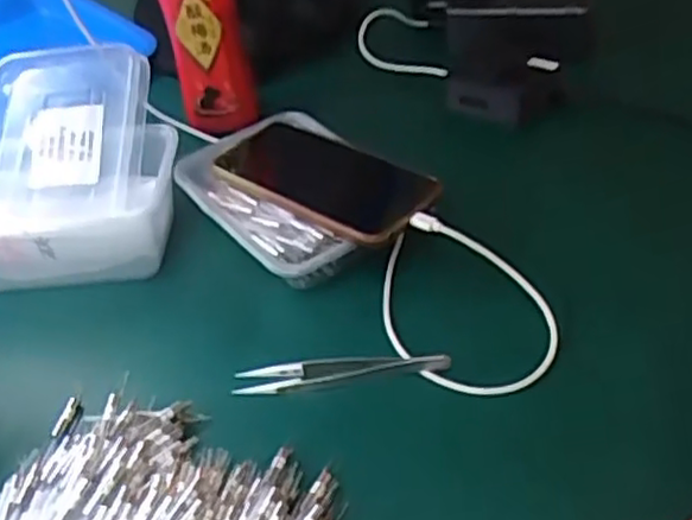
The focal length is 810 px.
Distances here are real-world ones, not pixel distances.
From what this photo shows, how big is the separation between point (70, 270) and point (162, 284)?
0.208ft

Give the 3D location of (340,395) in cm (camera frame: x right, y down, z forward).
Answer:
(-0.3, 7.7, 45.8)

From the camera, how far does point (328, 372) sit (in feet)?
1.558

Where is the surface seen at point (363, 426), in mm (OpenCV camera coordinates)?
(10, 92, 446)

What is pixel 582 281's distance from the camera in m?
0.723

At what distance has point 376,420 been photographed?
448 millimetres

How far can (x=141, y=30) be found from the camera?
833 millimetres

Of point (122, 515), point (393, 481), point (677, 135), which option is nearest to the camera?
point (122, 515)

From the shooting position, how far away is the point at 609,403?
470 millimetres

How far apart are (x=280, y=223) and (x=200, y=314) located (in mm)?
94

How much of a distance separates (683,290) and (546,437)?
334 mm

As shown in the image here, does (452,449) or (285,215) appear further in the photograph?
(285,215)

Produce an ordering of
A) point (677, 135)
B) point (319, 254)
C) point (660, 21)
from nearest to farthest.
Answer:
point (319, 254) → point (677, 135) → point (660, 21)

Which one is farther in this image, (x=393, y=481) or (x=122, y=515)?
(x=393, y=481)

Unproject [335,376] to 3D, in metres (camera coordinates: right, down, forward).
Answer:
(-0.006, 0.068, 0.469)

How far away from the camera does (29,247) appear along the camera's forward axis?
1.771 feet

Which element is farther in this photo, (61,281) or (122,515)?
(61,281)

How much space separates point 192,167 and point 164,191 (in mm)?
52

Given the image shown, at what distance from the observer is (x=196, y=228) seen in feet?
1.978

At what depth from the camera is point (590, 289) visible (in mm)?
721

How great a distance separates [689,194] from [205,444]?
48.4cm

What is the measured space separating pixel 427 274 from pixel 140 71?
0.939 ft

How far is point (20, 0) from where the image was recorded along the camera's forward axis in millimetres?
916
